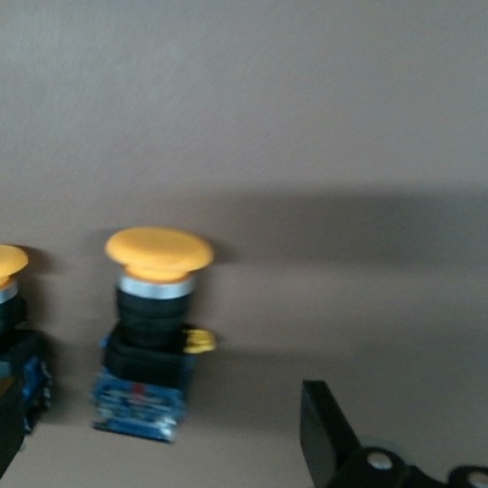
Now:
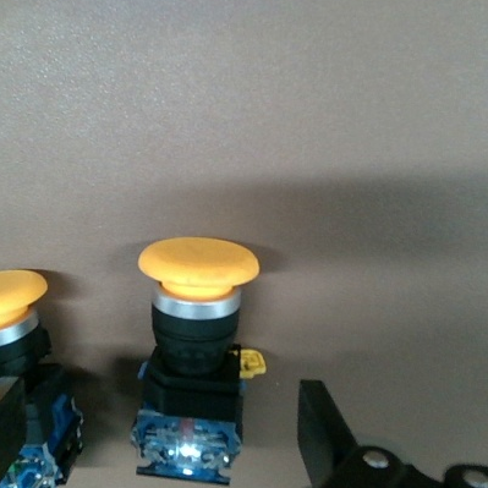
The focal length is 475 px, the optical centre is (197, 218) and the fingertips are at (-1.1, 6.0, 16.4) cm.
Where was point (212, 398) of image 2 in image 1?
[161, 367]
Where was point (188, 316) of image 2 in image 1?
[145, 295]
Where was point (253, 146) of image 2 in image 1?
[223, 151]
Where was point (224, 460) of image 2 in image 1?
[168, 421]
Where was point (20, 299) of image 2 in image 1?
[3, 270]
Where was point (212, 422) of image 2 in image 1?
[160, 388]
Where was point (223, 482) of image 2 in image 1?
[166, 440]
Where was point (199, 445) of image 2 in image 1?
[148, 407]
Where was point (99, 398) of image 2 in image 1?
[66, 362]
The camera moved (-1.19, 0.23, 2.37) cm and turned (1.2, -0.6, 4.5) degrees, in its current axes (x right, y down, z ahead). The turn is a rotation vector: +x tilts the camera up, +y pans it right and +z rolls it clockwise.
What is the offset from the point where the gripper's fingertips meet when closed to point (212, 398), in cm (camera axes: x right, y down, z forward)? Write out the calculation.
In image 1: (161, 367)
Lens distortion: small
Without the rotation = (161, 367) rotated by (-1.2, 0.6, -4.5) degrees = (178, 380)
Parallax in x = 178 − 212 = -34 px
Pixels from centre = 178 − 197 = -19 px
Depth = (focal length × move right − pixels from centre × move ahead) / parallax = (475 × (-1.19) − (-19) × 2.37) / (-34) = (-565.25 − (-45.03)) / (-34) = -520.22 / (-34) = 15.3 cm
Right of the camera = (x − centre x) × depth / focal length = (212 − 197) × 15.3 / 475 = 0.5 cm
Down from the camera = (y − centre y) × depth / focal length = (398 − 218) × 15.3 / 475 = 5.8 cm
From the fingertips = (right, down, depth) − fingertips = (0.5, 5.8, 15.3) − (-1.1, 6.0, 16.4) = (1.6, -0.2, -1.1) cm
Between the fingers? yes
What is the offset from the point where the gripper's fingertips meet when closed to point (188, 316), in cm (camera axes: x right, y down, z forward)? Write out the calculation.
In image 1: (145, 295)
Lens distortion: small
Without the rotation = (145, 295) rotated by (-1.2, 0.6, -4.5) degrees = (156, 309)
Parallax in x = 156 − 188 = -32 px
Pixels from centre = 156 − 197 = -41 px
Depth = (focal length × move right − pixels from centre × move ahead) / parallax = (475 × (-1.19) − (-41) × 2.37) / (-32) = (-565.25 − (-97.17)) / (-32) = -468.08 / (-32) = 14.6 cm
Right of the camera = (x − centre x) × depth / focal length = (188 − 197) × 14.6 / 475 = -0.3 cm
Down from the camera = (y − centre y) × depth / focal length = (316 − 218) × 14.6 / 475 = 3.0 cm
From the fingertips = (right, down, depth) − fingertips = (-0.3, 3.0, 14.6) − (-1.1, 6.0, 16.4) = (0.8, -3.0, -1.8) cm
Between the fingers? no
